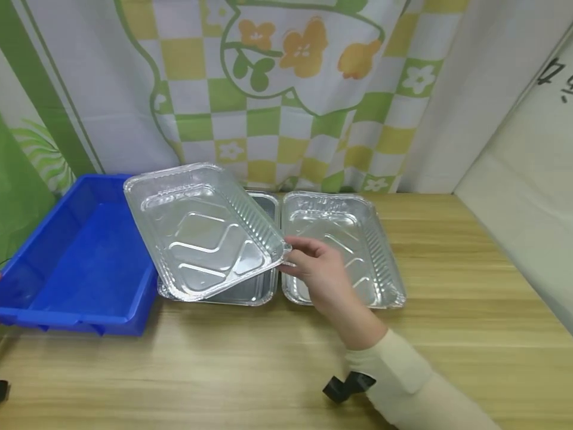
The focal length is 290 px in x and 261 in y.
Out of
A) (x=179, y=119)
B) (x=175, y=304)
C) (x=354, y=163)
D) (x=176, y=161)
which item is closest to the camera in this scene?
(x=175, y=304)

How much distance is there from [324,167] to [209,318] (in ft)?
1.452

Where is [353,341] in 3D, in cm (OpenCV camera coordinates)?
(8.2, 17.7, 38.0)

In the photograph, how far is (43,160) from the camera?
2.015 ft

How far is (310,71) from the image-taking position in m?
0.542

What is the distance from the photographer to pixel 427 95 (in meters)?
0.594

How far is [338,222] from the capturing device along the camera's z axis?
72.5 centimetres

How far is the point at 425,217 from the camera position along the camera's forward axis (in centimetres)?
75.5

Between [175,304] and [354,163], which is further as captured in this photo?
[354,163]

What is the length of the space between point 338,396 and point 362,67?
1.823 ft

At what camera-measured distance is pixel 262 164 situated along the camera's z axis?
2.280ft

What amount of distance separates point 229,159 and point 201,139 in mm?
86

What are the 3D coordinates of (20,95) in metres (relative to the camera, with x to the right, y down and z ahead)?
(-0.517, -0.259, 0.493)

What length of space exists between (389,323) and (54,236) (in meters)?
0.653

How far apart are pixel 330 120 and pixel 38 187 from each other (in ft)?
2.187

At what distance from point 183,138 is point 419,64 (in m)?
0.471

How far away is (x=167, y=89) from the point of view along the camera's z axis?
52.0cm

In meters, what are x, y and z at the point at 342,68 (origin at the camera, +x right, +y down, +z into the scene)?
(0.093, -0.279, 0.514)

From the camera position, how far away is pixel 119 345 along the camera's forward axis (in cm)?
43.6

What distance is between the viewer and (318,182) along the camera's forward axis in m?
0.737

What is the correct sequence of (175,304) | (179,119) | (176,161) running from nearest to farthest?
(175,304) < (179,119) < (176,161)

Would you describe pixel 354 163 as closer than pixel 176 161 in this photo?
No

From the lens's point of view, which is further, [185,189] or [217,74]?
[185,189]
